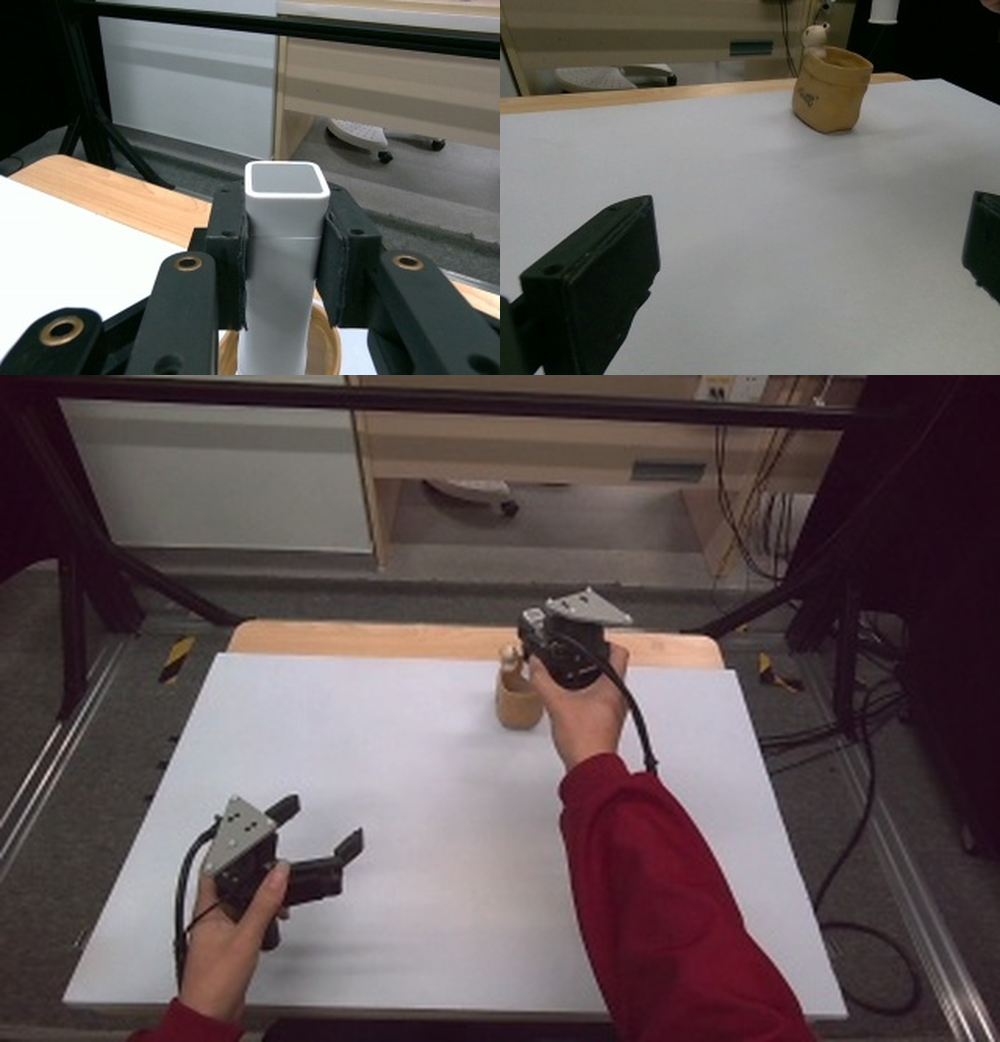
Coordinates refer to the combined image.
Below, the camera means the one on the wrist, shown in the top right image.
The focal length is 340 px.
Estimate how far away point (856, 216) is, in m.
0.276
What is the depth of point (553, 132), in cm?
32.4
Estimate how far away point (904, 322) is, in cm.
20.0
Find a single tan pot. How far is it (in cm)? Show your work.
Position in the image: (832, 90)
Endpoints: (797, 73), (868, 84)
Apparent size = √((868 − 797)² + (84 − 73)²) = 72 px
True size ≈ 8.1 cm
Distance = focal length × true size / apparent size = 340 × 8.1 / 72 = 38.2 cm
